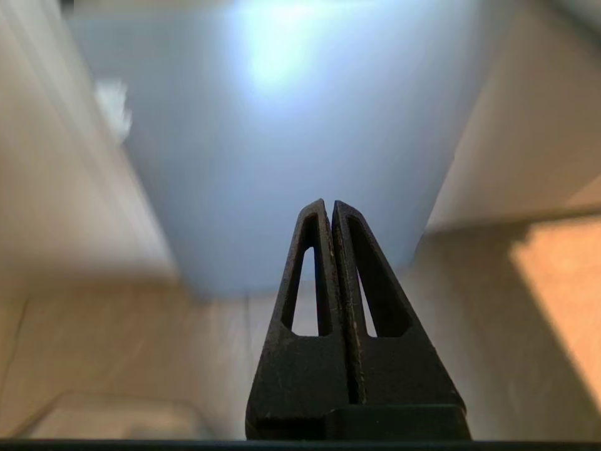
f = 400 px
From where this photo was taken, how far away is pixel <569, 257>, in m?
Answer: 1.193 m
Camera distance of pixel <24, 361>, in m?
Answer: 1.031 m
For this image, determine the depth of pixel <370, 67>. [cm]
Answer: 62.5 cm
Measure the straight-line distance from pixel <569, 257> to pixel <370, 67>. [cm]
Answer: 94.5 cm
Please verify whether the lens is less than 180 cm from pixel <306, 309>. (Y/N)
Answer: Y
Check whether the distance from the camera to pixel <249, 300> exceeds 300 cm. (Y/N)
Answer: N
